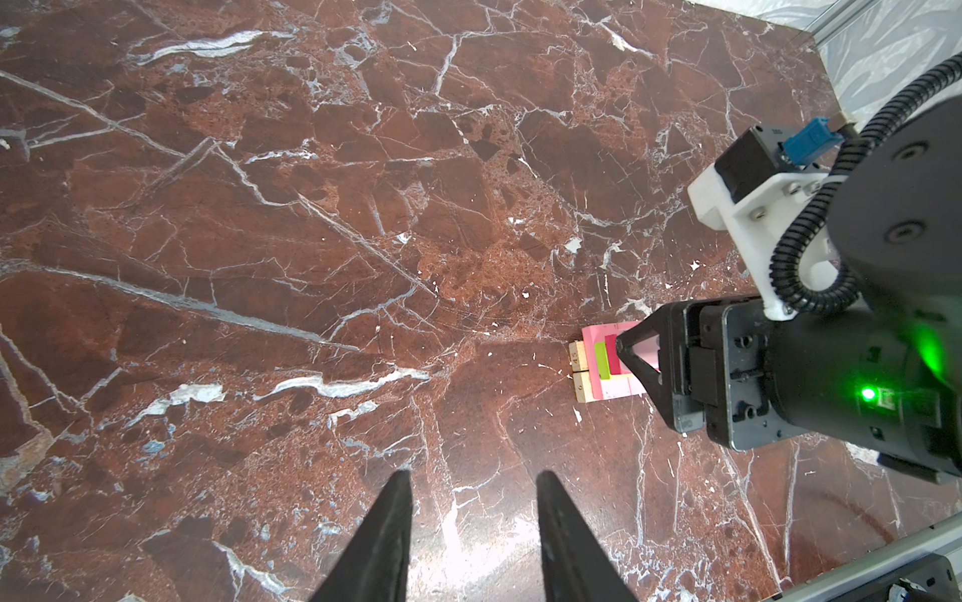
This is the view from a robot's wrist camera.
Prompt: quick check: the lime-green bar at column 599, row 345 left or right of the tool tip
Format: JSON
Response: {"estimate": "right"}

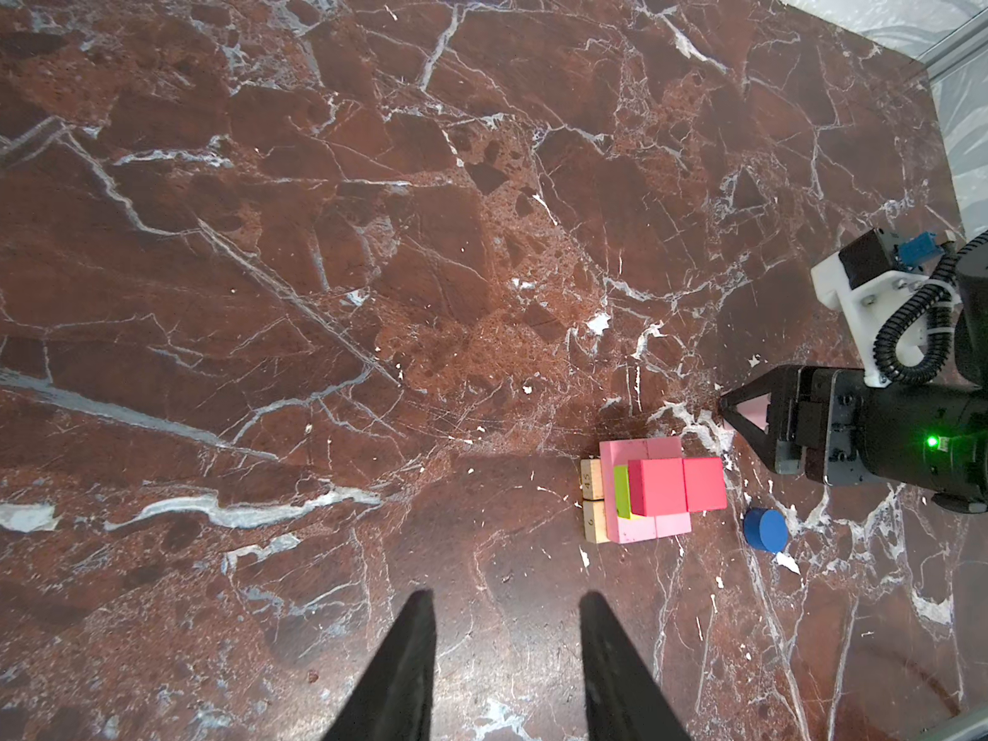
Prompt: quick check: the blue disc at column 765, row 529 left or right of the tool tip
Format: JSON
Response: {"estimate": "right"}

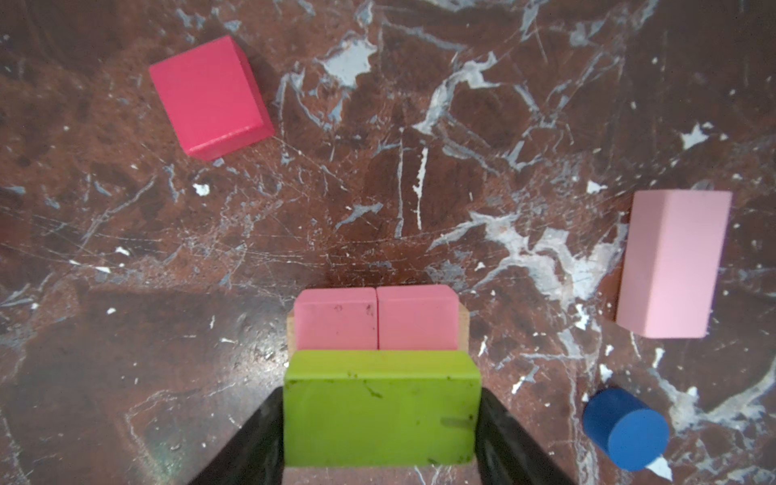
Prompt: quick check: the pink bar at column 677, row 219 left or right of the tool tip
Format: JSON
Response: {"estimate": "right"}

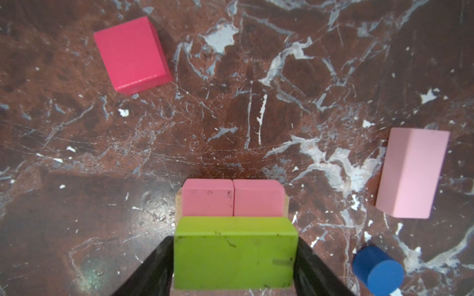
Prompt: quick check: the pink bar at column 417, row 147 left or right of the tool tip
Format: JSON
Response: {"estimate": "right"}

